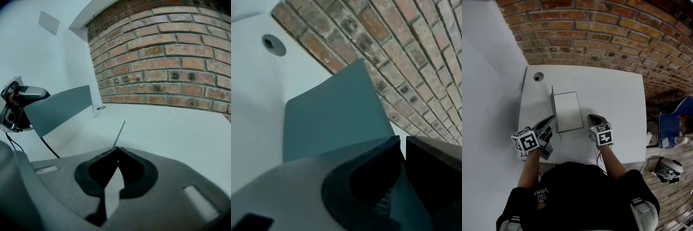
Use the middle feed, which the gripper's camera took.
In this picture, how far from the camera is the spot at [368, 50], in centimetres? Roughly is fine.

Around 40 centimetres.

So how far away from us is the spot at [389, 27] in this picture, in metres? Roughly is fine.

Around 0.34 metres.

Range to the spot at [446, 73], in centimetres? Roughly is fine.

Around 46 centimetres.

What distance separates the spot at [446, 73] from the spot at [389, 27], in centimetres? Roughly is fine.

Around 34 centimetres.

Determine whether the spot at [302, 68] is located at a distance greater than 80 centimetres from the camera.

No.

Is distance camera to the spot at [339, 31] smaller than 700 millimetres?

Yes.

